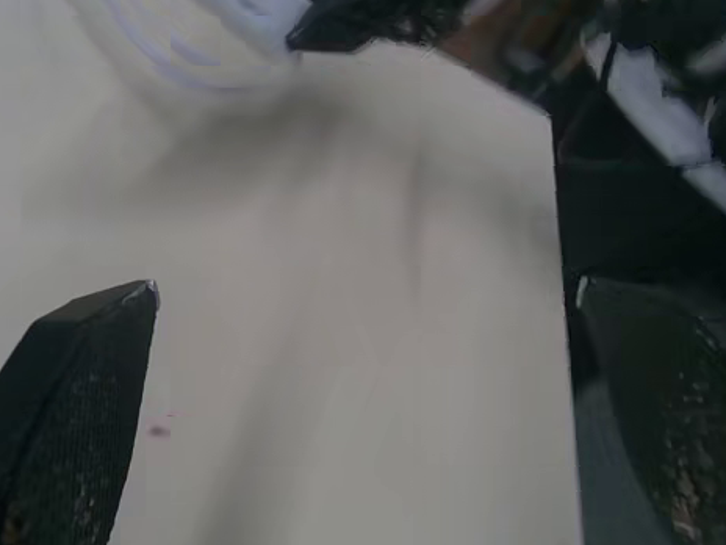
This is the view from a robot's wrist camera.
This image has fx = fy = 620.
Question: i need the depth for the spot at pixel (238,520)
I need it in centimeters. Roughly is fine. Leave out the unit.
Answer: 20

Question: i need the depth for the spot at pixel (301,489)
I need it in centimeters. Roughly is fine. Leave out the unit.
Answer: 22

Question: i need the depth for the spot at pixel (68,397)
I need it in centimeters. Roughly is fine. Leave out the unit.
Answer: 7

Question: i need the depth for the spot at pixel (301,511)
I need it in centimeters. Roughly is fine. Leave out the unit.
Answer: 21

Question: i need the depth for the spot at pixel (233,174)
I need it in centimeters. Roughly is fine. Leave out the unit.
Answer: 31

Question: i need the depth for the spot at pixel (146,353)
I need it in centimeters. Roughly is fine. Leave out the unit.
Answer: 10

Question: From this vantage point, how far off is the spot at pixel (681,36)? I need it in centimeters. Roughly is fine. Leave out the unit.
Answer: 31

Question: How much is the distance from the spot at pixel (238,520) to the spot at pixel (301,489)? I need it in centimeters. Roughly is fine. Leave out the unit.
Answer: 3

